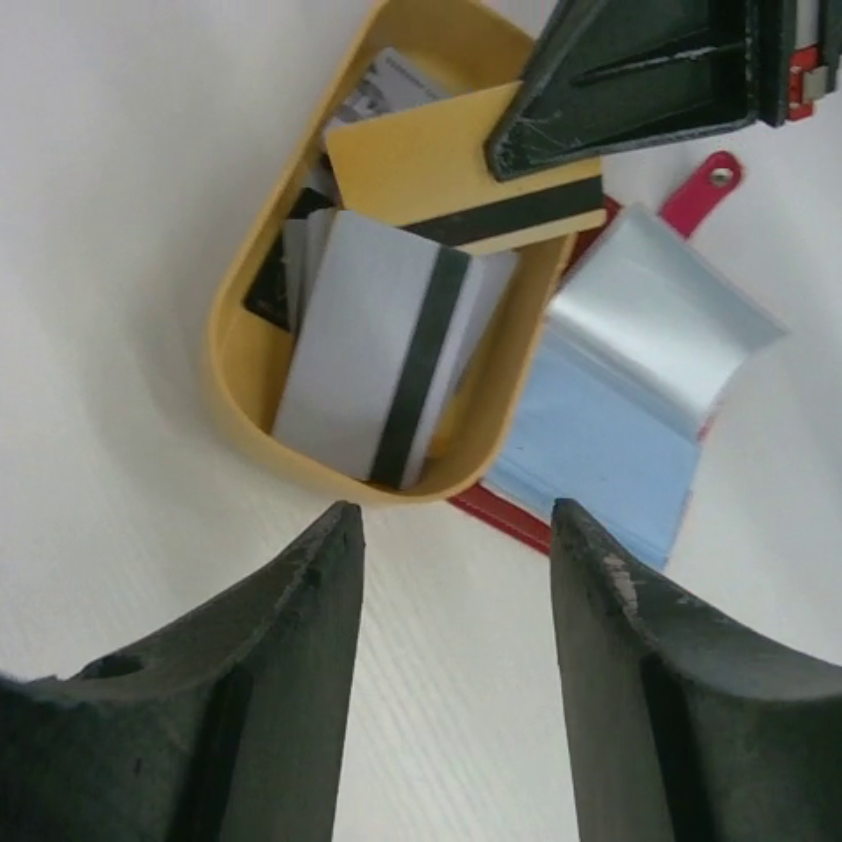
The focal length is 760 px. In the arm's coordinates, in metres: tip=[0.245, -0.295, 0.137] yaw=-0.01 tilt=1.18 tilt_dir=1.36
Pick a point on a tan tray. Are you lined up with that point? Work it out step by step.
Tan tray: pixel (465, 44)
Spot straight below the gripper: (296, 561)
Gap right in the image ≈ 0.048 m
Gap up in the image ≈ 0.200 m
Image right, in the arm's axes = (cos(yaw), sin(yaw)) = (cos(-0.01), sin(-0.01)) = (1.000, -0.010)
Image up, in the arm's axes = (-sin(yaw), cos(yaw)) = (0.010, 1.000)
Move = gap right × image right + gap up × image up = 0.048 × (1.000, -0.010) + 0.200 × (0.010, 1.000) = (0.050, 0.200) m
Goal = tip + move = (0.245, -0.295) + (0.050, 0.200) = (0.295, -0.095) m
Distance to move = √(0.050² + 0.200²) = 0.206 m
Lined up (within 0.02 m)? 0.206 ≥ 0.02, so no
